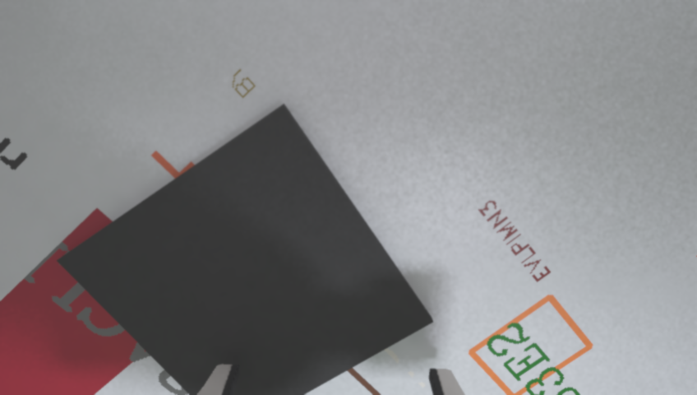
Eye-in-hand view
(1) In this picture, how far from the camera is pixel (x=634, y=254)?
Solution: 14.6 centimetres
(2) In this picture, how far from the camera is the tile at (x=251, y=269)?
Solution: 13.9 centimetres
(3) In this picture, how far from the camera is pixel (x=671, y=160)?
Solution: 13.6 centimetres
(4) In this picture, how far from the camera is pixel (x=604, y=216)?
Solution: 14.1 centimetres
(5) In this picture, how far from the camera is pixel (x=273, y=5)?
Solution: 11.7 centimetres
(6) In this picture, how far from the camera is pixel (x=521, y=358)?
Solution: 15.8 centimetres
